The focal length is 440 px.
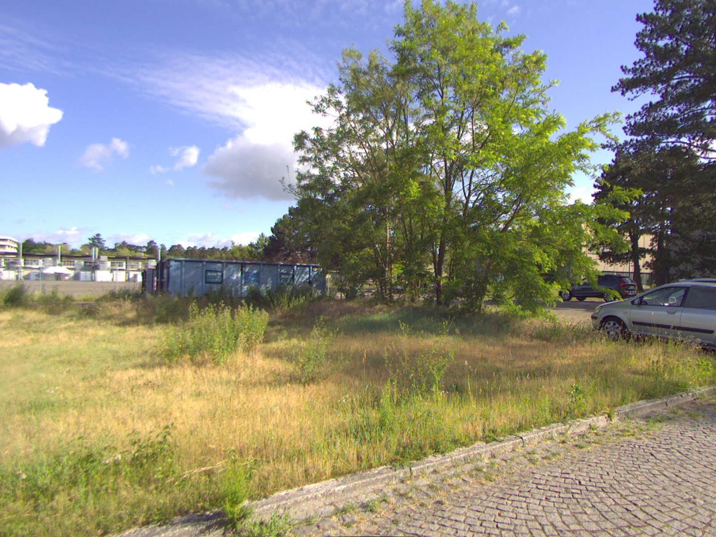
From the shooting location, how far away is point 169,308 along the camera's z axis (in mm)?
12108

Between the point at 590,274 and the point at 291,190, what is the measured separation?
12661 millimetres

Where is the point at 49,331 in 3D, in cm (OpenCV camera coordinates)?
(-660, 130, 971)

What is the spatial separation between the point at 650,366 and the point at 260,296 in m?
13.0

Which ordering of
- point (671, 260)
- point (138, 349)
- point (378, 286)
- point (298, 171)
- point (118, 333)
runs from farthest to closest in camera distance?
point (671, 260) > point (298, 171) > point (378, 286) > point (118, 333) > point (138, 349)

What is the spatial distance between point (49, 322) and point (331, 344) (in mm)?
7472

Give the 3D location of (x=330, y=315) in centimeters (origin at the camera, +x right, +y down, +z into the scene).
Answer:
(-74, 124, 1221)

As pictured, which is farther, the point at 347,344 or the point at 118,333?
the point at 118,333

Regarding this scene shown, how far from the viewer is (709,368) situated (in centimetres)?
681

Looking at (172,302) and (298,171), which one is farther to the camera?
(298,171)

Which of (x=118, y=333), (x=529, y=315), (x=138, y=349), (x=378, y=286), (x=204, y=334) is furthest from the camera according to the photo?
(x=378, y=286)

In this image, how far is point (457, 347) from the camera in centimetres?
864

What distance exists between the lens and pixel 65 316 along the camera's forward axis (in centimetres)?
1196

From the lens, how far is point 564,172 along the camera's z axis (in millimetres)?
10979

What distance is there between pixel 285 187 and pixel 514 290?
11.4 meters

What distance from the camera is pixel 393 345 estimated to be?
887 centimetres

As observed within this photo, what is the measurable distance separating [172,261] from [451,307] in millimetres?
10387

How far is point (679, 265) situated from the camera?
46686 millimetres

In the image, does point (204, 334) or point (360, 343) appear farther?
point (360, 343)

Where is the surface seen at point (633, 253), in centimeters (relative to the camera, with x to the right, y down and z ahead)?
(3026, -162, 4717)

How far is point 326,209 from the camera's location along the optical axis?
1694 cm

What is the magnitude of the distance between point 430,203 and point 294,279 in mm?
9162

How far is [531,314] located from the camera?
11.6 m
